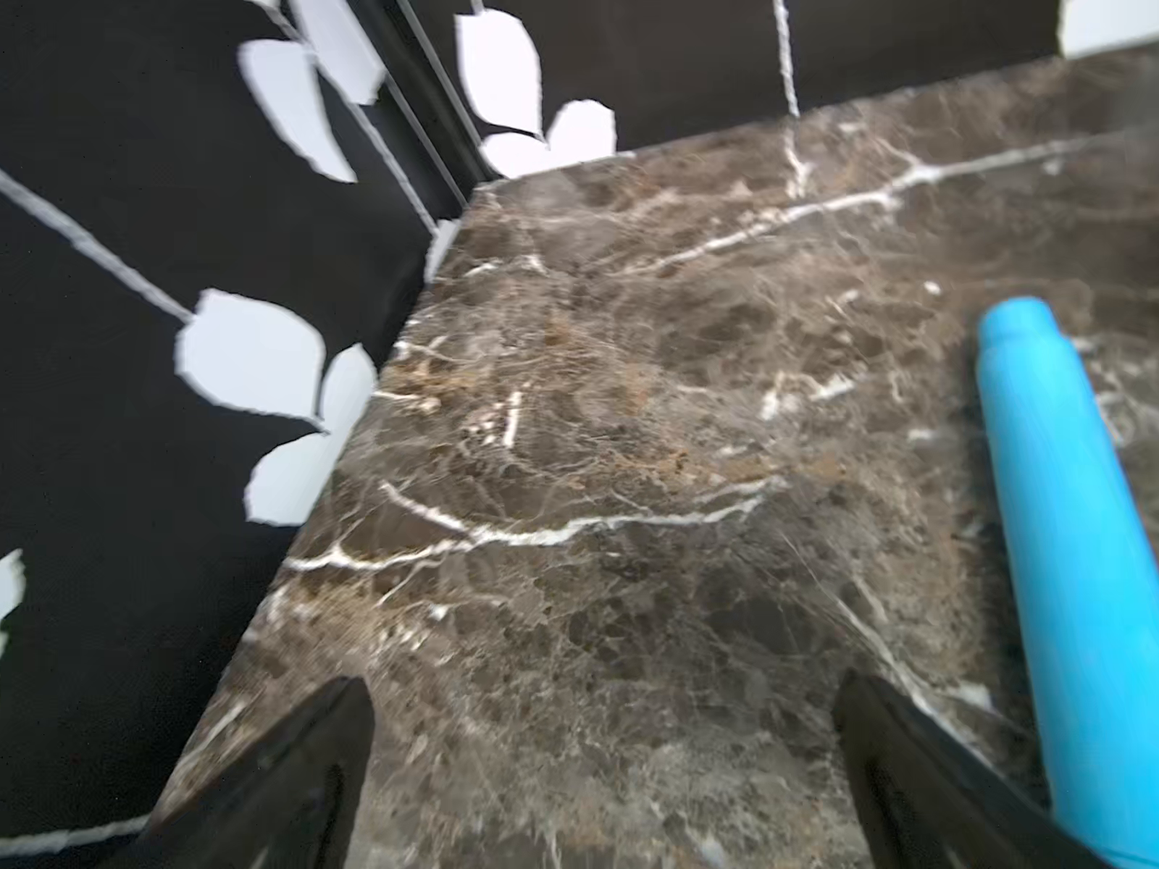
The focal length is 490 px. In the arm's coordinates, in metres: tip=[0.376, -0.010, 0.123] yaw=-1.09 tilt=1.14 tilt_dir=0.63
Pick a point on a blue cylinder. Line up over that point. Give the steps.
Blue cylinder: pixel (1078, 564)
Where the gripper would land: (698, 751)
Offset right in the picture ≈ 0.120 m
Offset up in the picture ≈ 0.035 m
Picture right, in the arm's axes = (cos(yaw), sin(yaw)) = (cos(-1.09), sin(-1.09)) = (0.462, -0.887)
Picture up, in the arm's axes = (-sin(yaw), cos(yaw)) = (0.887, 0.462)
Move = offset right * picture right + offset up * picture up = 0.120 * (0.462, -0.887) + 0.035 * (0.887, 0.462) = (0.086, -0.090) m
New position = tip + move = (0.376, -0.010) + (0.086, -0.090) = (0.462, -0.100) m
Distance to move = sqrt(0.086^2 + (-0.090)^2) = 0.124 m
Lined up already (within 0.02 m)? 0.124 >= 0.02, so no
